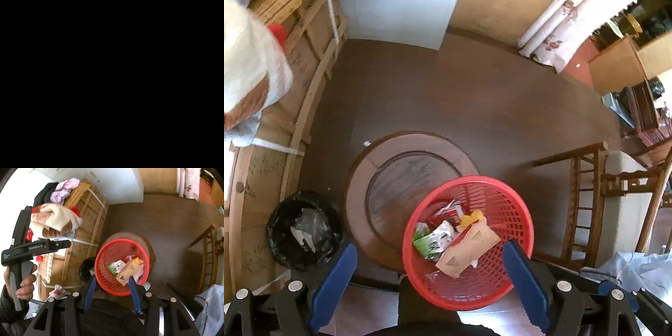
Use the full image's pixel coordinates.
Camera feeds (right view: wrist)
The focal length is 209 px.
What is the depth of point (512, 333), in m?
0.910
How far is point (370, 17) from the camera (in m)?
0.692
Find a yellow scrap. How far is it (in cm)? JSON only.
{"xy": [472, 217], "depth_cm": 39.3}
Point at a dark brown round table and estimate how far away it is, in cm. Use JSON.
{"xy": [399, 190], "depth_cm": 45.9}
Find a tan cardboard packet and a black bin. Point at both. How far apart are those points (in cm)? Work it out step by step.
Tan cardboard packet: pixel (468, 246), depth ~ 36.7 cm
Black bin: pixel (304, 229), depth ~ 64.6 cm
Offset across the image ~ 52.7 cm
Depth offset = 64.6 - 36.7 = 27.9 cm
Total distance = sqrt(offset across the image**2 + depth offset**2) = sqrt(52.7**2 + 27.9**2) = 59.6 cm
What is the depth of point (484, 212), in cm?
42.2
